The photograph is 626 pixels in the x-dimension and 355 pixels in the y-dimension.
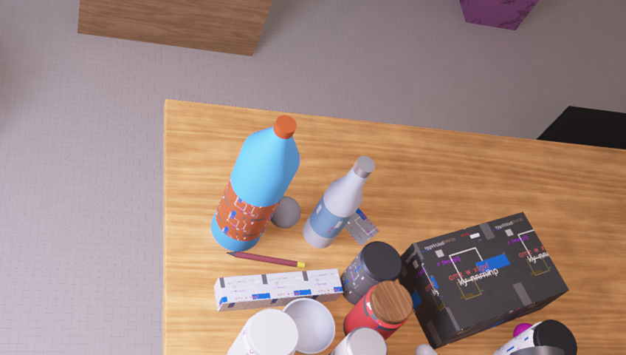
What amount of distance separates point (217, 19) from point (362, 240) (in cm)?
144.3

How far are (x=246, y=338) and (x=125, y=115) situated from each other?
1542 mm

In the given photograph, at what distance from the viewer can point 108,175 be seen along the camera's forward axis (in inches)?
89.44

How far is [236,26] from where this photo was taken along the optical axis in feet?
8.447

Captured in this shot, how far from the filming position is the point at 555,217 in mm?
1503

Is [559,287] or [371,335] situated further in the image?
[559,287]

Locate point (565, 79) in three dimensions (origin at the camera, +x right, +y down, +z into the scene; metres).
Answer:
(1.120, -0.433, 3.230)

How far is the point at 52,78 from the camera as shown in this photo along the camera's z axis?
94.30 inches

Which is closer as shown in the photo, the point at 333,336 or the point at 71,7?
the point at 333,336

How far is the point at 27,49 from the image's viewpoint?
2425mm

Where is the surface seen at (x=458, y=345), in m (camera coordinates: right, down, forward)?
(0.253, 0.293, 1.271)

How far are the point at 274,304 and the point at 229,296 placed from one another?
3.33 inches

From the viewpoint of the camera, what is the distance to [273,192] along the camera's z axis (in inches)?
42.49

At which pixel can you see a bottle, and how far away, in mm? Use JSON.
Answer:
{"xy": [337, 205], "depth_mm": 1173}

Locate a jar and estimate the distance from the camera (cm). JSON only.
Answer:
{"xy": [381, 309], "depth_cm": 111.0}

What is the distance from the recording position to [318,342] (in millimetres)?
1181

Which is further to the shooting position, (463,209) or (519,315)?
(463,209)

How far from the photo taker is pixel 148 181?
90.74 inches

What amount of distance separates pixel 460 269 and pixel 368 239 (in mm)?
177
